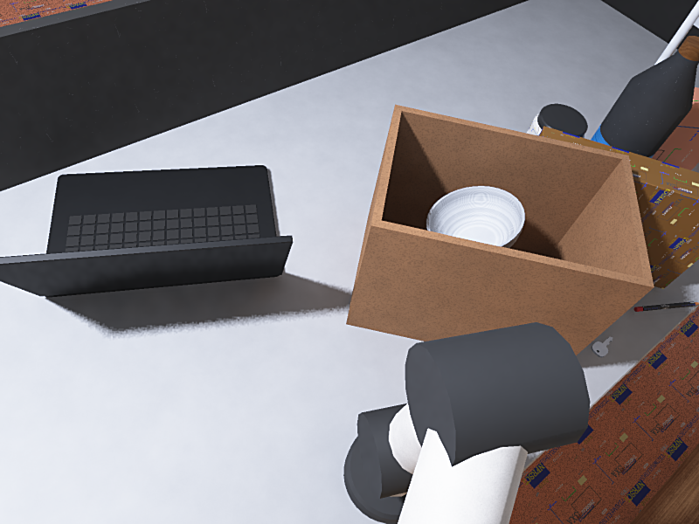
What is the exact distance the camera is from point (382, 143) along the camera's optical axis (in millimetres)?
939

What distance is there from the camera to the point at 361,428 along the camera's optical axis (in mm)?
525

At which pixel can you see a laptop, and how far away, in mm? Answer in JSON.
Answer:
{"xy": [154, 221], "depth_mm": 767}

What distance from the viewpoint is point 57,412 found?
0.613 metres

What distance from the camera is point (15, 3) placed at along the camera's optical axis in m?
2.319

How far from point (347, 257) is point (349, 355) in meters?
0.160

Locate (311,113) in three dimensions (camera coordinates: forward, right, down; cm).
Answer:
(96.0, -6.9, -27.0)

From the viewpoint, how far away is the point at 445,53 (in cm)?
112.0

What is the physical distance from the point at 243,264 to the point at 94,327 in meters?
0.217

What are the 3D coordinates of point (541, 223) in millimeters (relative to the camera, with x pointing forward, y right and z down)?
(772, 281, -57)

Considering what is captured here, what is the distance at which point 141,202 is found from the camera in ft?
2.576

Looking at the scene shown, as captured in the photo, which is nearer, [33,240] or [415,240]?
[415,240]

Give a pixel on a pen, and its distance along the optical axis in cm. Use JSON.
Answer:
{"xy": [665, 306], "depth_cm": 80.3}

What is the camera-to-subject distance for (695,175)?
70.9cm

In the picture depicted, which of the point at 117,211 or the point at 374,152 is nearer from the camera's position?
the point at 117,211

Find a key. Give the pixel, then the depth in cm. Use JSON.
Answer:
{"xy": [601, 348], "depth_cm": 75.2}

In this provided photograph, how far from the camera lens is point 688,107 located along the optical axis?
2.311 ft

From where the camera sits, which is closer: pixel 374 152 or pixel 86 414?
pixel 86 414

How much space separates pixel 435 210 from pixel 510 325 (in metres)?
0.175

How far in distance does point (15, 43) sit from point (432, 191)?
0.567 m

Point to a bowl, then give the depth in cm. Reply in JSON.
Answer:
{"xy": [479, 216], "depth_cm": 70.6}
